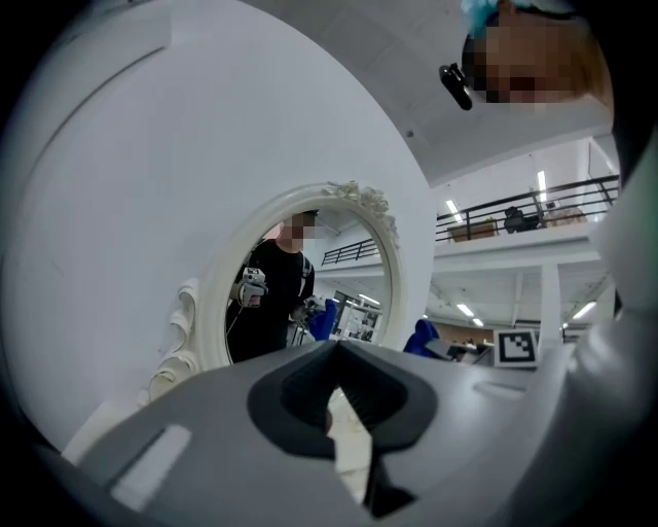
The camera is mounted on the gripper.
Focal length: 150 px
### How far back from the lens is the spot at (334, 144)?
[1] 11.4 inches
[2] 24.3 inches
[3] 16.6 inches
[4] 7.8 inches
[3] 16.6 inches

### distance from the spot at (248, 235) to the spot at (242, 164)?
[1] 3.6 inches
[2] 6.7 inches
[2] 6.7 inches

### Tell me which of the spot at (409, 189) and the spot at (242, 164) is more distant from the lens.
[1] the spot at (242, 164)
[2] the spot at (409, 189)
[2] the spot at (409, 189)

